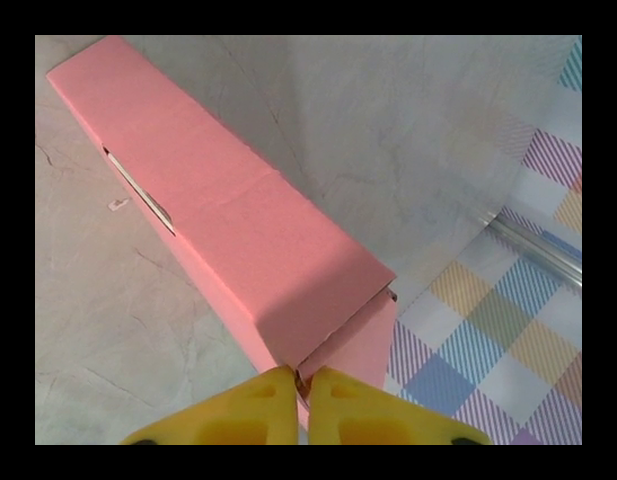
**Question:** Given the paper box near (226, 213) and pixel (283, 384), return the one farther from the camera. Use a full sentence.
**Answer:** Of the paper box near (226, 213) and pixel (283, 384), the more distant from the viewpoint is the paper box near (226, 213).

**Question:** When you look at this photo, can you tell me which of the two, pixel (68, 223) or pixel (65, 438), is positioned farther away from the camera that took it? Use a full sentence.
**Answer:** In terms of distance to the camera, between pixel (68, 223) and pixel (65, 438) the larger belongs to pixel (65, 438).

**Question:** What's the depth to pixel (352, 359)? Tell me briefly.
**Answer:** In camera coordinates, pixel (352, 359) has a depth of 10.1 cm.

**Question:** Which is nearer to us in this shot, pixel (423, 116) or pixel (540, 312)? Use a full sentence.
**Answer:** Comparing how far pixel (423, 116) and pixel (540, 312) are from the camera, the nearer is pixel (423, 116).

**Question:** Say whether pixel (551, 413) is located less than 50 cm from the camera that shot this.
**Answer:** No.

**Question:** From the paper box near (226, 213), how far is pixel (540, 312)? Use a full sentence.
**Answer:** The distance from the paper box near (226, 213) to pixel (540, 312) is 86.9 cm.

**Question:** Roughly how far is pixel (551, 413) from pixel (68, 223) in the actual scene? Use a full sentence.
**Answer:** Pixel (68, 223) lies at a distance from pixel (551, 413) of about 81.1 cm.

